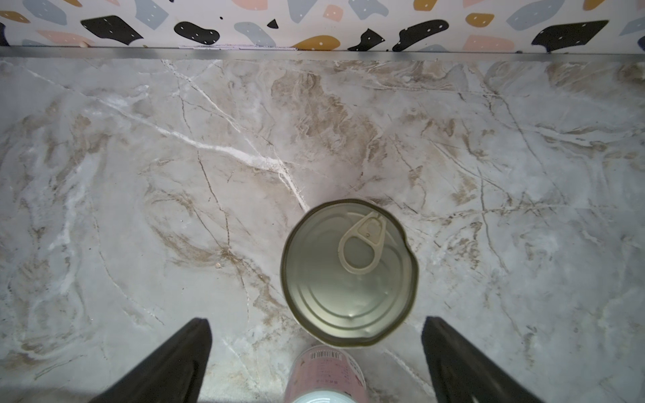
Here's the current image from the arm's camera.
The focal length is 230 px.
Estimate the sideways and vertical offset of the plastic-lidded can @ [326, 378] from the gripper's line of sight.
A) right: 0.2 inches and down: 3.8 inches B) right: 0.2 inches and up: 3.8 inches
=> A)
gripper to the dark-looking tin @ [348, 267] move?? left right up down fwd back
=> right: 0.6 inches, up: 0.1 inches and forward: 1.3 inches
Forward distance along the gripper's pointing direction, fingertips to the plastic-lidded can @ [326, 378]?
A) 1.3 inches B) 2.6 inches
=> A)
